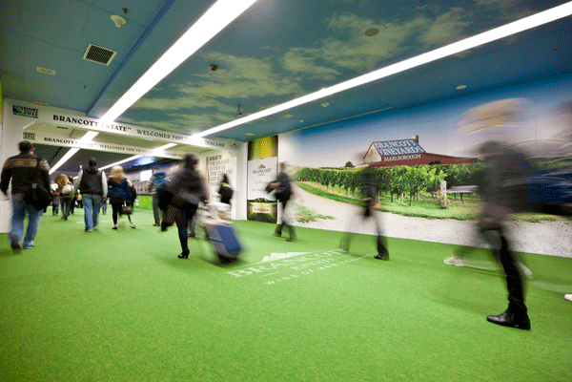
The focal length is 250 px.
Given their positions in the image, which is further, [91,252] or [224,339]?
[91,252]

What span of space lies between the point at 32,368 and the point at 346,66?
5.54 meters

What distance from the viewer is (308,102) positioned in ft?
22.0

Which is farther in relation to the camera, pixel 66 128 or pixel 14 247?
pixel 66 128

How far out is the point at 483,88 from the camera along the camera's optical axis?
5613 millimetres

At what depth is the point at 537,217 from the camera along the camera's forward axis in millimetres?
4957

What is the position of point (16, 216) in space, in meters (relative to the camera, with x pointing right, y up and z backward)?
(-4.00, -0.38, -3.71)

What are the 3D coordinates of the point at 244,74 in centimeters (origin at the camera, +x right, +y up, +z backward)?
(-89, 249, -536)

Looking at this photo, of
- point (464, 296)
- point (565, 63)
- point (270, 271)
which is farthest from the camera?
point (565, 63)

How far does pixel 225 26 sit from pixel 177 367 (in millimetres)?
4278

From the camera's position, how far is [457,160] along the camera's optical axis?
234 inches

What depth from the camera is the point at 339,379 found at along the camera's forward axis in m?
1.29

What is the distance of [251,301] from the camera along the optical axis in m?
2.29

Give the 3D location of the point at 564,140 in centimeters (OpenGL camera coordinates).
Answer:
(290, 52, -260)

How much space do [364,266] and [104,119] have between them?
933 centimetres

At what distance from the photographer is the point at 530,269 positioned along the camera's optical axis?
11.9 ft

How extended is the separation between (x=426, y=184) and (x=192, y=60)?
240 inches

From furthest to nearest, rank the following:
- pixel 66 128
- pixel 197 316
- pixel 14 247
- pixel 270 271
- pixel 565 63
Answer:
pixel 66 128, pixel 565 63, pixel 14 247, pixel 270 271, pixel 197 316

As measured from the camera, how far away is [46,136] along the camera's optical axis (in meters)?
10.4

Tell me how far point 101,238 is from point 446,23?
24.4 feet

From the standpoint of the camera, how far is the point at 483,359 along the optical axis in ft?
4.90

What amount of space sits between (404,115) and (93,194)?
8272 millimetres

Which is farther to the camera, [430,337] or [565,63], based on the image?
[565,63]
